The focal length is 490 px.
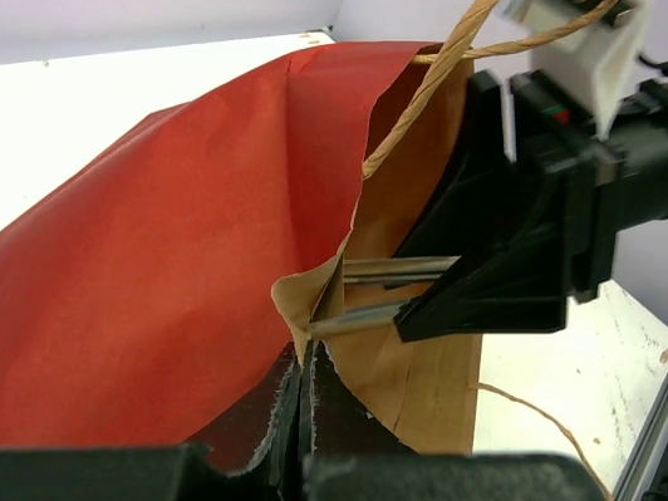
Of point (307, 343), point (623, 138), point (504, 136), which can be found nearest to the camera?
point (307, 343)

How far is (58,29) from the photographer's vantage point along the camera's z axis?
558mm

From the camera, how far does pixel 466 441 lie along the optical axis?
0.29m

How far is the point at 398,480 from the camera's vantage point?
3.2 cm

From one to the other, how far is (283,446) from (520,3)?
0.15 metres

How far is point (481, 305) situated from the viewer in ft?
0.74

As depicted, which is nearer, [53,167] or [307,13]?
[53,167]

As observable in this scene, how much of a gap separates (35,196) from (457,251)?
1.187ft

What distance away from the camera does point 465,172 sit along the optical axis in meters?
0.23

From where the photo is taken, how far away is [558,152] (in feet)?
0.57

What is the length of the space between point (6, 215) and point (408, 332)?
34.9cm

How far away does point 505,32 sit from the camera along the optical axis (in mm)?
676

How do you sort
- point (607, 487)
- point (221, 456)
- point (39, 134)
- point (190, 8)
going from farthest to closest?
point (190, 8)
point (39, 134)
point (607, 487)
point (221, 456)

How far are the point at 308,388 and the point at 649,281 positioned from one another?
0.69 meters

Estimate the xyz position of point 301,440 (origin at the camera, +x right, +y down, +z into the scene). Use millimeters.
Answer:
(-5, 32, 80)

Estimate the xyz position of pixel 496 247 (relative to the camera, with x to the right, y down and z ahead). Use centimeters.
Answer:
(6.7, -0.1, 20.1)

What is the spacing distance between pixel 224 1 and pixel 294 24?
151 millimetres

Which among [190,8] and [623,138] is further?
[190,8]

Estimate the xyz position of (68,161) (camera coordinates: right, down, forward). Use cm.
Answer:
(-24.7, -8.3, 45.9)

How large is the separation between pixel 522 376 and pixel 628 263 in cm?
30.2

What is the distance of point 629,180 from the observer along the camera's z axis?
0.20m

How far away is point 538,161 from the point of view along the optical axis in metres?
0.18
